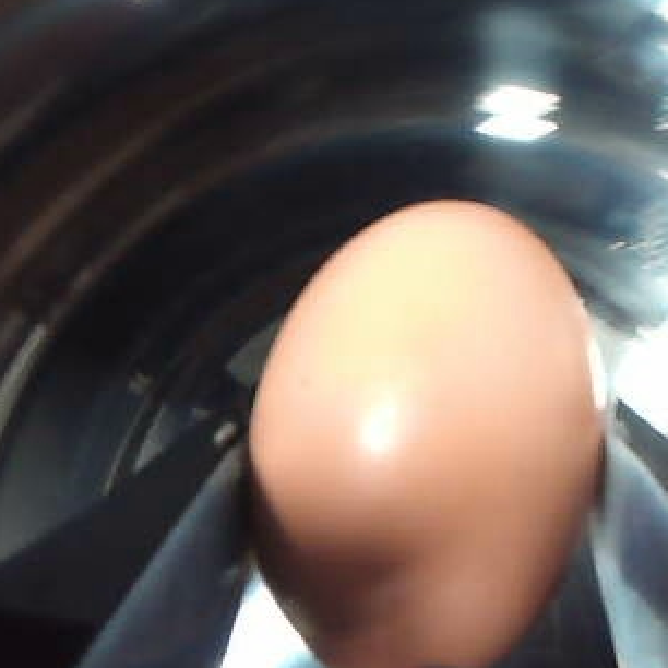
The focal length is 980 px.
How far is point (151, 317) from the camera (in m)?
0.228
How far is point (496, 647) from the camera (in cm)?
10.2
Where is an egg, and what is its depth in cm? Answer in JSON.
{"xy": [428, 424], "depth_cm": 9.9}
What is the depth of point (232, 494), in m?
0.109
